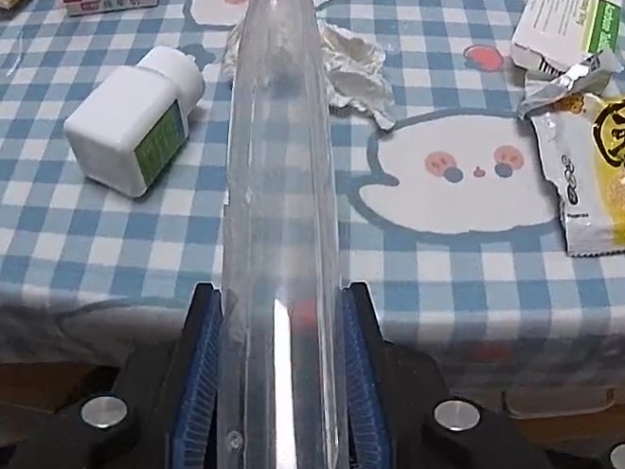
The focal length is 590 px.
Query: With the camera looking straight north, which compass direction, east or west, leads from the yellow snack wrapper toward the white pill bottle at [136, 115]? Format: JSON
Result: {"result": "west"}
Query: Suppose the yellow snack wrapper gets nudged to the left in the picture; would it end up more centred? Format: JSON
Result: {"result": "yes"}
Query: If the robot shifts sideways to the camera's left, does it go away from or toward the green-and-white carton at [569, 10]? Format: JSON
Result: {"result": "away from"}
